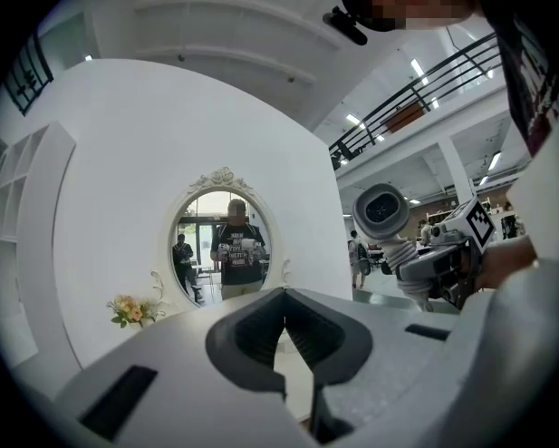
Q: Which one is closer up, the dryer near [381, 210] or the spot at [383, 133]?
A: The dryer near [381, 210].
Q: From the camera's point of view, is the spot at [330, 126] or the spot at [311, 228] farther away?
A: The spot at [330, 126].
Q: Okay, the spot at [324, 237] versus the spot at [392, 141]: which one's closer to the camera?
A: The spot at [324, 237].
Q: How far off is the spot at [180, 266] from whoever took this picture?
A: 487 mm.
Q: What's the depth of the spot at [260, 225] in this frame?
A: 657 mm.
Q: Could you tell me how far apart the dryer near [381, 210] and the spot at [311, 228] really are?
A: 626 mm.
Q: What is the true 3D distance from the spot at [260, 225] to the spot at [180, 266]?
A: 401 mm.
